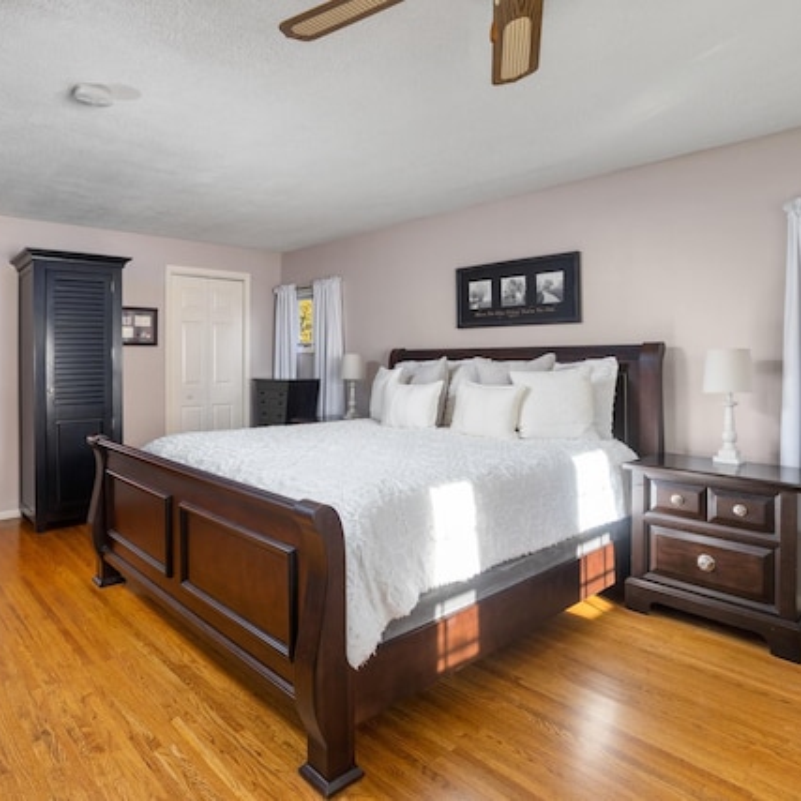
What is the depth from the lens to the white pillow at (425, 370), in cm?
431.4
